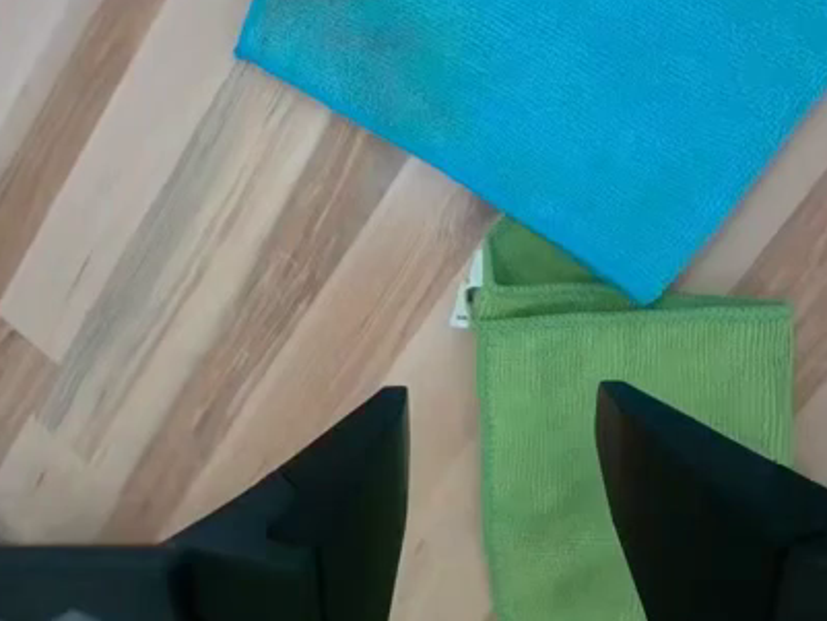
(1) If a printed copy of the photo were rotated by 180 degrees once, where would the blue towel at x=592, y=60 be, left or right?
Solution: Left.
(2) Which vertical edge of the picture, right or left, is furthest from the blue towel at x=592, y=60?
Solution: Left.
